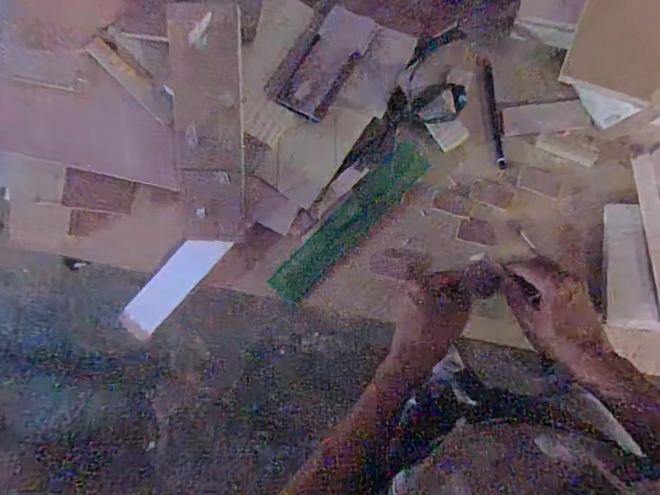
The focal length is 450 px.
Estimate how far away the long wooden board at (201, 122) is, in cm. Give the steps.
Opposite edges: (202, 2), (212, 239)
Real size ≈ 27.7 cm
Size in pixels = sqrt((212 - 202)^2 + (239 - 2)^2) = 237 px
Depth = focal length * real size / size in pixels = 450 * 27.7 / 237 = 52.6 cm
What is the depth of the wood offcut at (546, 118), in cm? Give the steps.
Opposite edges: (503, 123), (588, 114)
Real size ≈ 10.2 cm
Size in pixels = sqrt((588 - 503)^2 + (123 - 114)^2) = 85 px
Depth = focal length * real size / size in pixels = 450 * 10.2 / 85 = 54.0 cm
